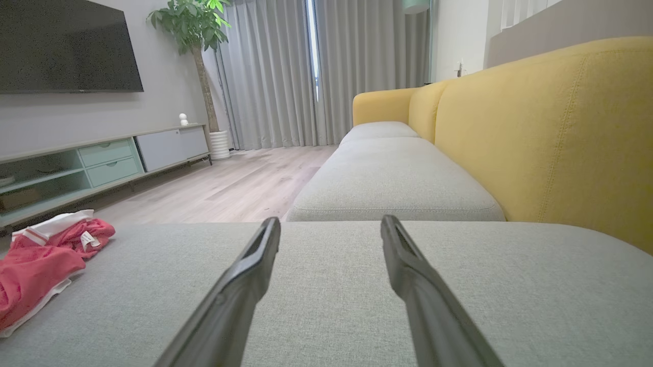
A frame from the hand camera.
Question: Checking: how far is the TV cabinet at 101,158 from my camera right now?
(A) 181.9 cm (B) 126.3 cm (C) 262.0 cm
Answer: A

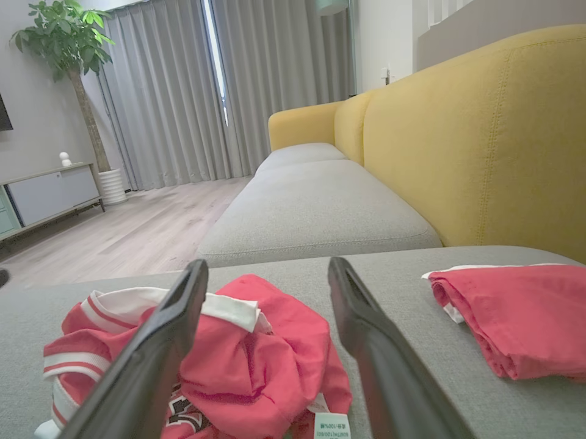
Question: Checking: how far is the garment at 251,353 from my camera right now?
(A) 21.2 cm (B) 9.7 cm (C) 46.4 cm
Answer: A

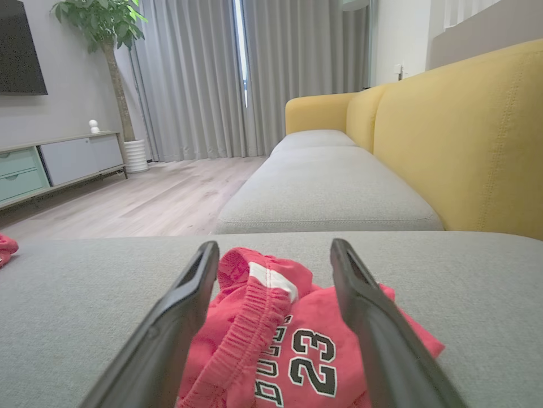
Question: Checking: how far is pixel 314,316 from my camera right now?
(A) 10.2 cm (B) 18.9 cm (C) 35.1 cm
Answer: B

